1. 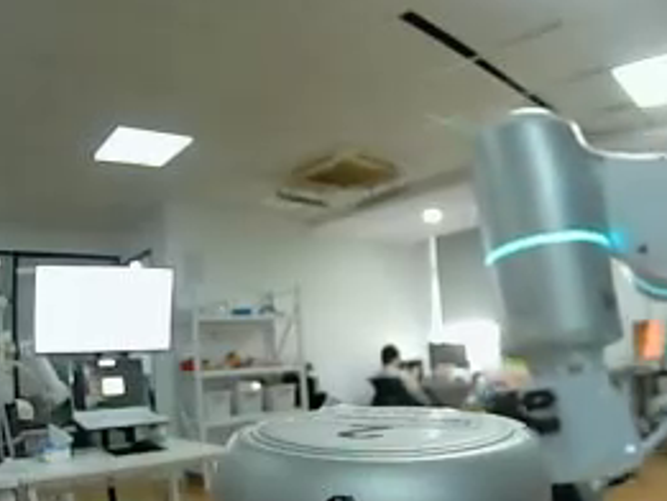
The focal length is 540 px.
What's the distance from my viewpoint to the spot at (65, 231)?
About 5.46 m.
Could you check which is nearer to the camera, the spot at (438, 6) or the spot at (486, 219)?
The spot at (486, 219).
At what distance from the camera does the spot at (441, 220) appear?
About 5.77 m.
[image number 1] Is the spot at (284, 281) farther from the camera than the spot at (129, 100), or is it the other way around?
The spot at (284, 281).
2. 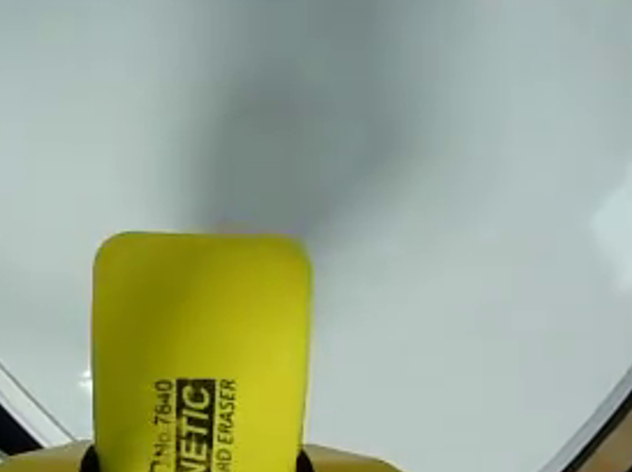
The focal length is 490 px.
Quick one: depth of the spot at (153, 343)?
About 0.09 m.
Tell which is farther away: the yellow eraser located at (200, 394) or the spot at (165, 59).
The spot at (165, 59).
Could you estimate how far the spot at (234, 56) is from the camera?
About 0.21 m.
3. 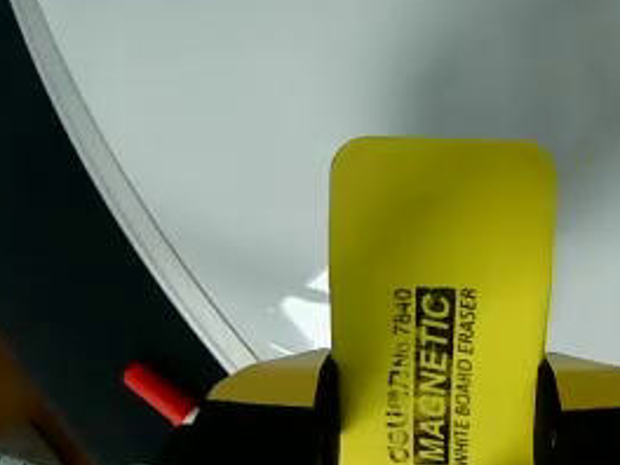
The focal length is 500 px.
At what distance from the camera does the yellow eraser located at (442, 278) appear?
About 0.10 m.
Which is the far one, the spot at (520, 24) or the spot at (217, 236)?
The spot at (217, 236).
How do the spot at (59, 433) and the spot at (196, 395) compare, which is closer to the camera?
The spot at (196, 395).
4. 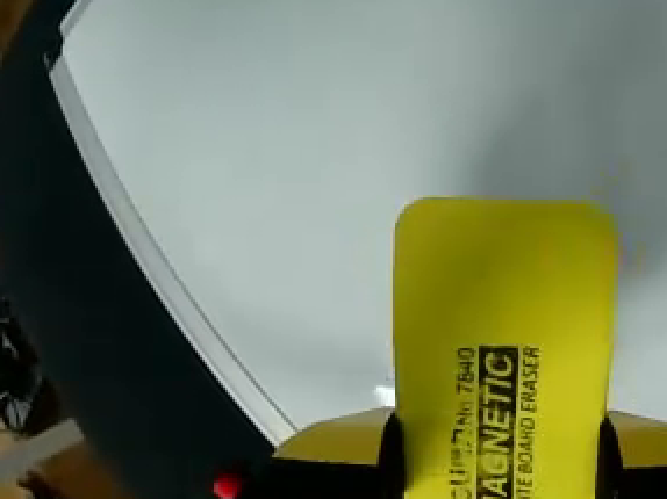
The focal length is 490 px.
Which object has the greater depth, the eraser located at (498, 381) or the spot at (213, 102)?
The spot at (213, 102).
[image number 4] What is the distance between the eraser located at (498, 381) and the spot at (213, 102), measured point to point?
About 0.18 m.
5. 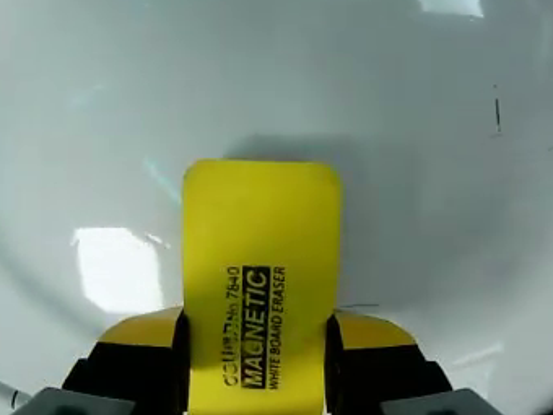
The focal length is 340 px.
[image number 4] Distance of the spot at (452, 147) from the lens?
About 0.18 m.
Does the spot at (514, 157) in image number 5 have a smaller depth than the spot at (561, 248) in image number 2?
Yes.
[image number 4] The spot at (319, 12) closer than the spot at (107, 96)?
Yes.
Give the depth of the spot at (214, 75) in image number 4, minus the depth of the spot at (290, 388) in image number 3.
0.13 m.
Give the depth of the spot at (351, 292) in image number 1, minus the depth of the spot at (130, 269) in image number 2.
5.81 m.
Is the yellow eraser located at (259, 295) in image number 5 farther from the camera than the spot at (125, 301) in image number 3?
No.
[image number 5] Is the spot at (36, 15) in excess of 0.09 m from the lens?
Yes.
